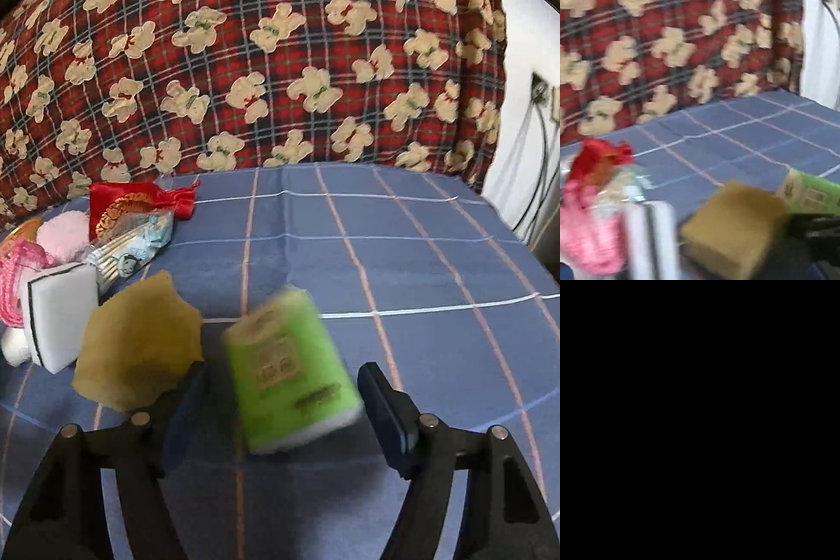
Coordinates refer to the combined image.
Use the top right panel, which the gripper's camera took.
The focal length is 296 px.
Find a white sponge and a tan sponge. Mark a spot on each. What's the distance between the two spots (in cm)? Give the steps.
White sponge: at (652, 251), depth ≈ 17.2 cm
Tan sponge: at (736, 239), depth ≈ 19.1 cm
Gap across the image ≈ 5.4 cm
Depth gap = 19.1 - 17.2 = 1.9 cm
Straight-line distance = sqrt(gap across the image^2 + depth gap^2) = sqrt(5.4^2 + 1.9^2) = 5.7 cm
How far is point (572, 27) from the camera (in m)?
0.36
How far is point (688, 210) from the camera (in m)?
0.29
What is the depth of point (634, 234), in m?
0.17
